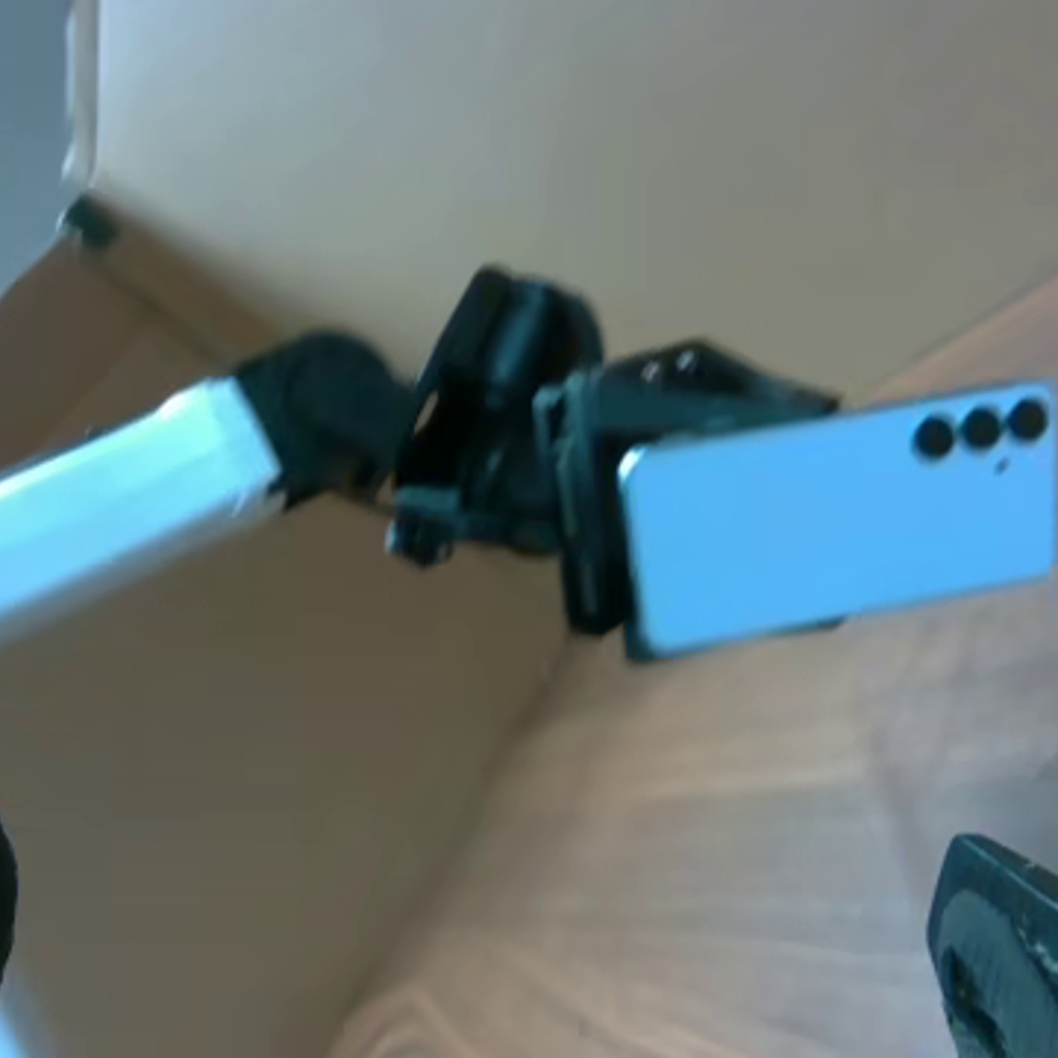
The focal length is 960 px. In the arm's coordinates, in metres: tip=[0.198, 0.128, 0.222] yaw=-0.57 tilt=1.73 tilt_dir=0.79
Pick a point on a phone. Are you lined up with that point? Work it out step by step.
Phone: at (821, 518)
Where the gripper would land if it went straight down: right of the picture
Offset right in the picture ≈ 0.068 m (measured parallel to the ground, though from here the point appears left of the landing spot)
Offset up in the picture ≈ 0.214 m
Picture right, in the arm's axes = (cos(yaw), sin(yaw)) = (cos(-0.57), sin(-0.57)) = (0.842, -0.540)
Picture up, in the arm's axes = (-sin(yaw), cos(yaw)) = (0.540, 0.842)
Move = offset right × picture right + offset up × picture up = 0.068 × (0.842, -0.540) + 0.214 × (0.540, 0.842) = (0.173, 0.143) m
Goal = tip + move = (0.198, 0.128) + (0.173, 0.143) = (0.371, 0.271) m
Distance to move = √(0.173² + 0.143²) = 0.224 m
Lined up (within 0.02 m)? 0.224 ≥ 0.02, so no
